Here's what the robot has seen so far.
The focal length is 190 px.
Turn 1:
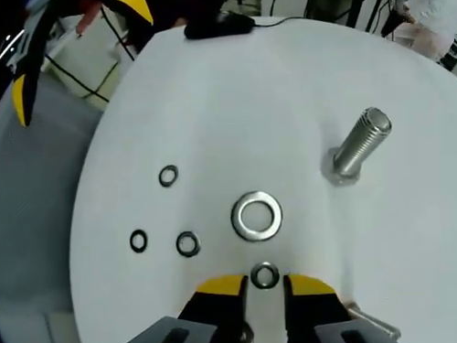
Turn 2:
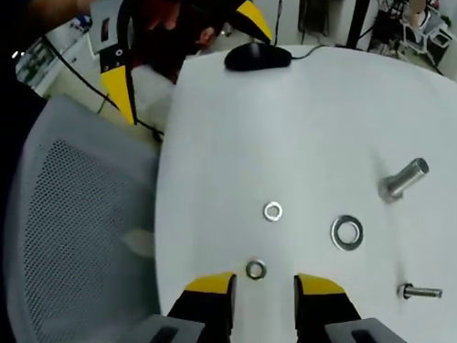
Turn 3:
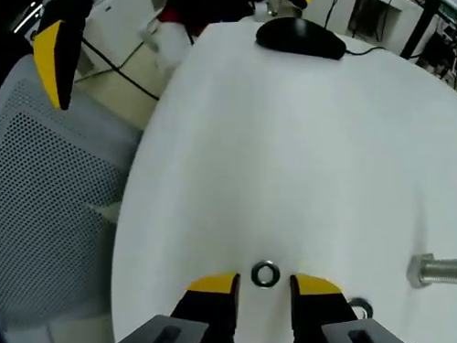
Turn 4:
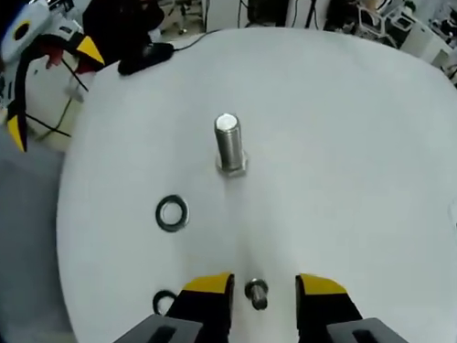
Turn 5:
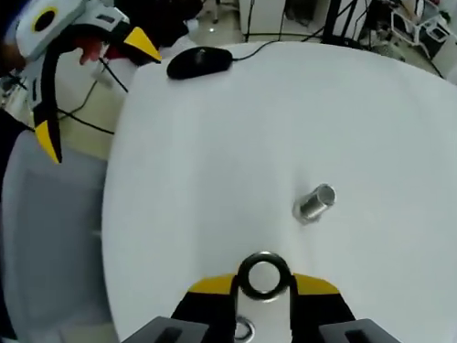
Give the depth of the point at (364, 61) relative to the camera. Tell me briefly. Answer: Roughly 266 mm from the viewpoint.
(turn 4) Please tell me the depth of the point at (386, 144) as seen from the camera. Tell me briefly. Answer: 190 mm, roughly.
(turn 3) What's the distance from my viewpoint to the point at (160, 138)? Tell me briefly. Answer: Depth: 167 mm.
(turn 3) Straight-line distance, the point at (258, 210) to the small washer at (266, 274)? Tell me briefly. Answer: Just about 43 mm.
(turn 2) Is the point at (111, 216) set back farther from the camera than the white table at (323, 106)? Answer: no
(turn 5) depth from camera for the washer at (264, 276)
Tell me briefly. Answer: Maybe 169 mm.
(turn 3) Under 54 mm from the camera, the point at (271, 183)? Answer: no
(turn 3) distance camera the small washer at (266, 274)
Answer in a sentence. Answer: That's 112 mm.
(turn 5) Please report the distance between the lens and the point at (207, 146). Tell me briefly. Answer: Depth: 233 mm.
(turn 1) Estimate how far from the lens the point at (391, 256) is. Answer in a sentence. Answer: It's 97 mm away.
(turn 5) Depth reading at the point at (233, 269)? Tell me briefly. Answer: 176 mm, roughly.
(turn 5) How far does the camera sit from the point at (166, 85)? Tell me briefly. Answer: About 292 mm.
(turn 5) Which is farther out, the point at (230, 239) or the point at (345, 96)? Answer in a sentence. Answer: The point at (345, 96) is further away.
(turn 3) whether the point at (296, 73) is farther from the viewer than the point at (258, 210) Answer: yes
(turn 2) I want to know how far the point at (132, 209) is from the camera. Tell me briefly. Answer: Roughly 202 mm.
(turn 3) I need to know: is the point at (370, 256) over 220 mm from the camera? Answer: no
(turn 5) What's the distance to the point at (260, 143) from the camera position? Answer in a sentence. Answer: It's roughly 225 mm from the lens.
